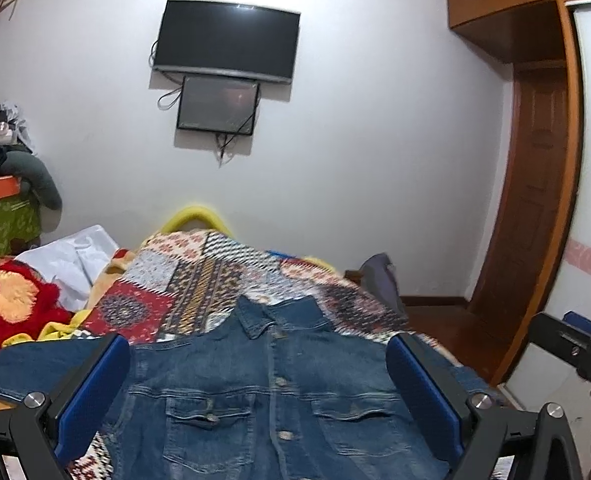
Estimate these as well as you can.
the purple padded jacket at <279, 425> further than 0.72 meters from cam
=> I can't spot any purple padded jacket.
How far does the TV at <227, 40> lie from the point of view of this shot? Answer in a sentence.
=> As far as I can tell, the TV at <227, 40> is 1.34 meters from the camera.
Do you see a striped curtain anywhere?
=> No.
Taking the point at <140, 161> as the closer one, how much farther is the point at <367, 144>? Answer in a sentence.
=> Relative to the point at <140, 161>, the point at <367, 144> is further back by 0.24 meters.
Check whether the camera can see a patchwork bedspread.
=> Yes.
